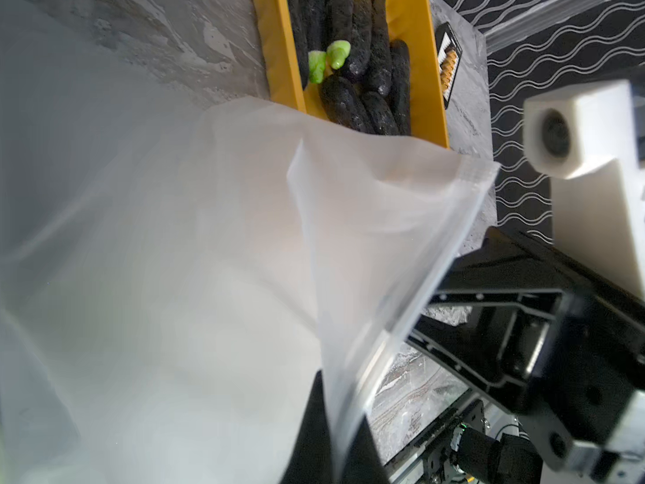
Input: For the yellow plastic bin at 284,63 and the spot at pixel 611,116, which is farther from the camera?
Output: the yellow plastic bin at 284,63
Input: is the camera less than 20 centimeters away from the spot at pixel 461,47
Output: no
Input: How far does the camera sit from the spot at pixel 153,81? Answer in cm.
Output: 23.8 centimeters
